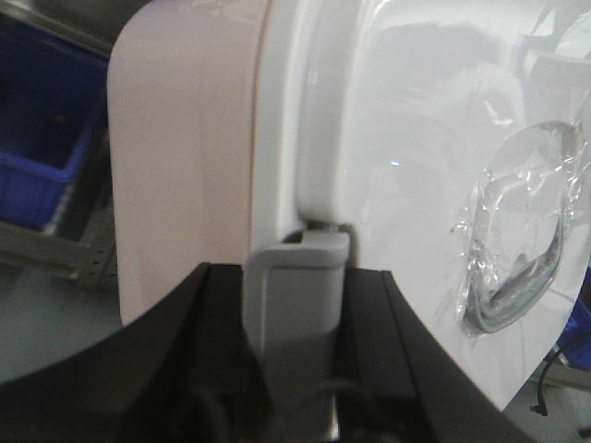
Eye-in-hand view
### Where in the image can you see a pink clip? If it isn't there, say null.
null

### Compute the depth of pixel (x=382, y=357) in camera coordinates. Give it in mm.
78

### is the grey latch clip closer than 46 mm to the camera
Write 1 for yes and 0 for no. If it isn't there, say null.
0

